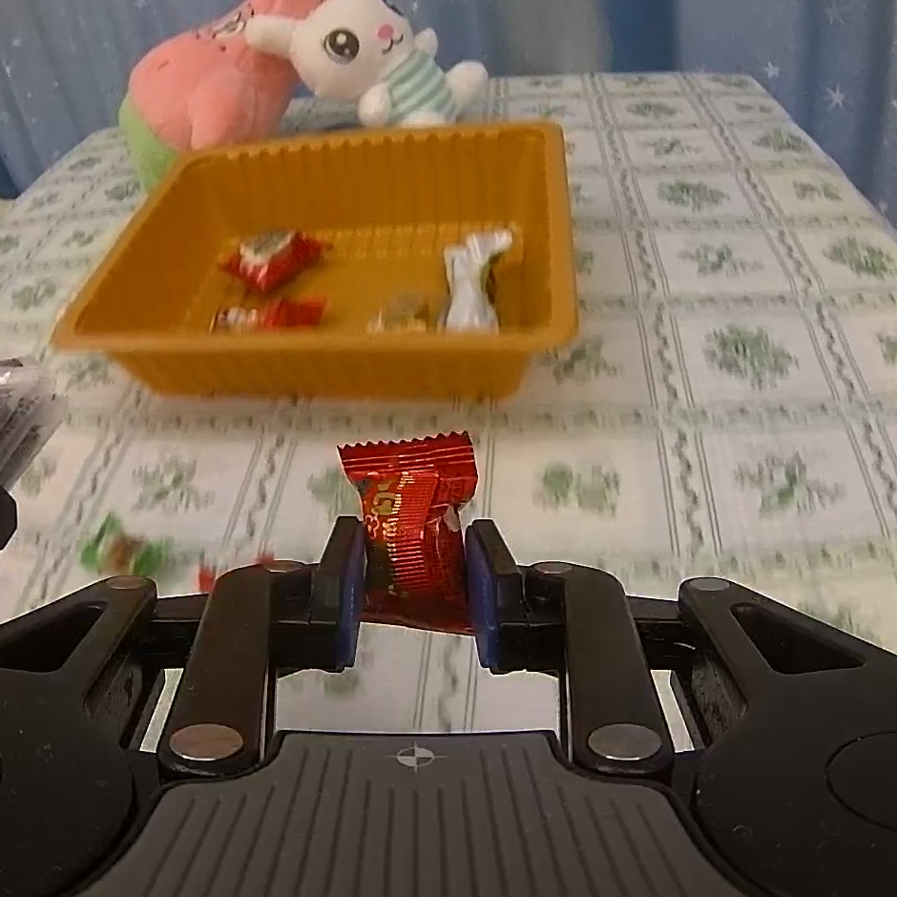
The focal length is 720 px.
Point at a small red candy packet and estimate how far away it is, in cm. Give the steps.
Pixel: (270, 259)
Edges: (239, 279), (304, 233)
Apparent span = sqrt((304 - 239)^2 + (279 - 233)^2) = 80 px
Actual span: about 5.1 cm
Depth = focal length * actual span / apparent span = 720 * 5.1 / 80 = 45.9 cm
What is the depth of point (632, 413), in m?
0.344
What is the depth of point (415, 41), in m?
0.572
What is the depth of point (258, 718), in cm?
6.1
